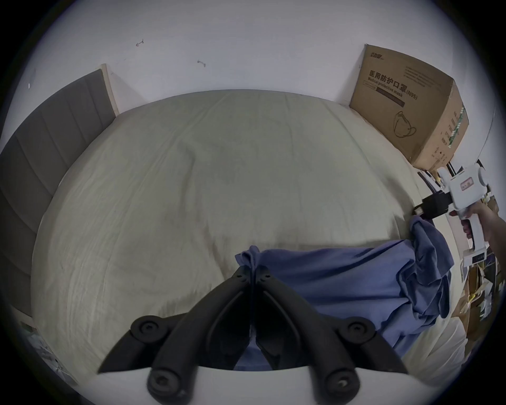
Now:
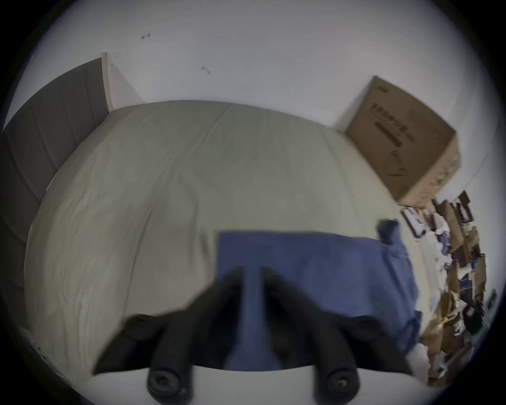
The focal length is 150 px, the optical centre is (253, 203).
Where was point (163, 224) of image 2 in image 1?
[164, 175]
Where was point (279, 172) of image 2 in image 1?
[278, 128]
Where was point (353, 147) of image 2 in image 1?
[357, 114]
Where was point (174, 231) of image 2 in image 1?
[173, 178]
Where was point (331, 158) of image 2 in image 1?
[333, 120]
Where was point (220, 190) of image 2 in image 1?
[219, 144]
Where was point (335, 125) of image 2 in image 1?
[337, 98]
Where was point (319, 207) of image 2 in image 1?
[324, 153]
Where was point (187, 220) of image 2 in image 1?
[186, 168]
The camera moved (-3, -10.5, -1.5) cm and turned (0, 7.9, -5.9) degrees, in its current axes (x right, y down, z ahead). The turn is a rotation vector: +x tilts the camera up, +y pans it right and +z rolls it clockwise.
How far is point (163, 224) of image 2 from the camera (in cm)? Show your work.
In image 1: (164, 175)
Lens distortion: too large to triangulate
Depth by eye ≈ 22.8 cm
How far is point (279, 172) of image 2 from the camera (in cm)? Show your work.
In image 1: (278, 128)
Lens distortion: too large to triangulate
Depth by eye ≈ 36.7 cm
